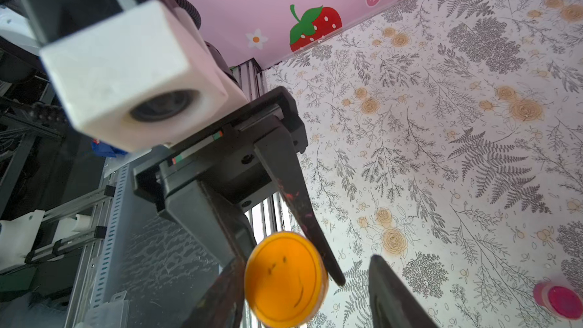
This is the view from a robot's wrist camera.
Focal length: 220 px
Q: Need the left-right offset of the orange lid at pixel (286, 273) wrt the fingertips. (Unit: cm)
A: 0.8 cm to the left.
